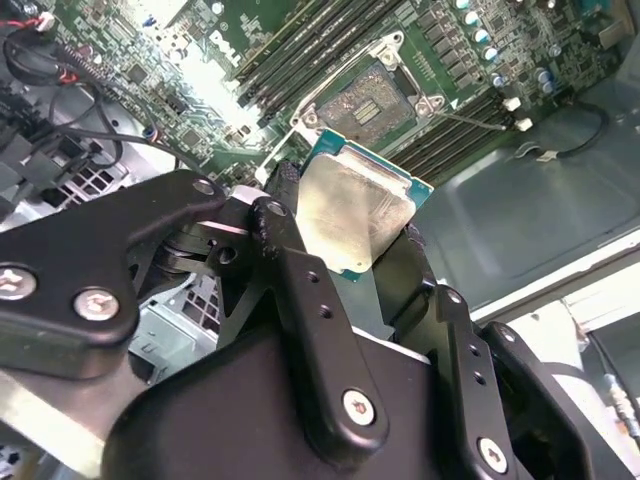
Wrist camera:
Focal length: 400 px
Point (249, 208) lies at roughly 4.6 in from the camera.
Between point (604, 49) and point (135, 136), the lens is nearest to point (604, 49).
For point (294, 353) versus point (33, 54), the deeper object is point (33, 54).
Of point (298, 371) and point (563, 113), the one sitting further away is point (563, 113).
